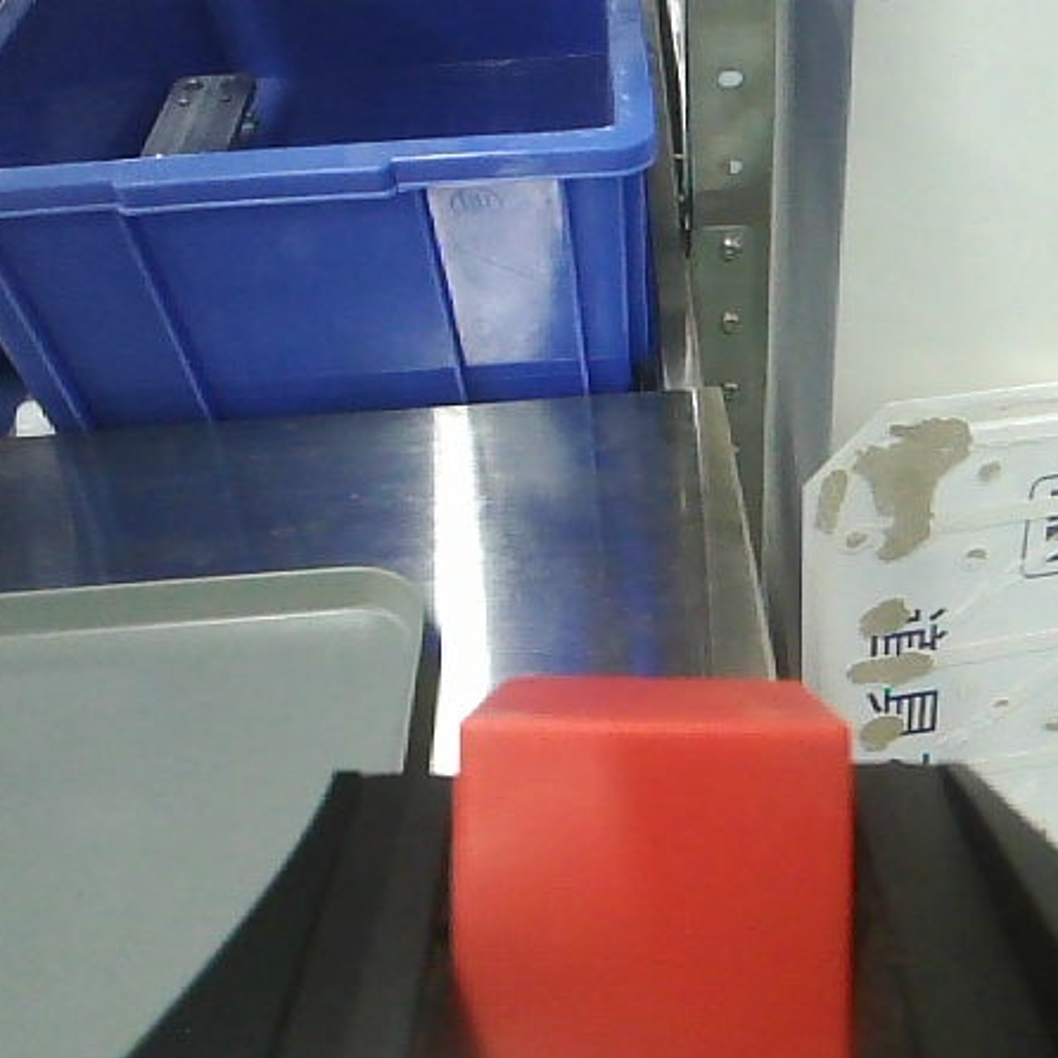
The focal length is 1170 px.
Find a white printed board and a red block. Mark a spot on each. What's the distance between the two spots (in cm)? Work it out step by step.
White printed board: pixel (1004, 572), depth ≈ 97.4 cm
Red block: pixel (653, 890), depth ≈ 9.5 cm
Offset in the image plane ≈ 29.3 cm
Depth offset = 97.4 - 9.5 = 87.9 cm
Straight-line distance = √(offset in the image plane² + depth offset²) = √(29.3² + 87.9²) = 92.7 cm
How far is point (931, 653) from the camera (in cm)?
102.3
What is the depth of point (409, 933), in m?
0.090
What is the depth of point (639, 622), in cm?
47.6
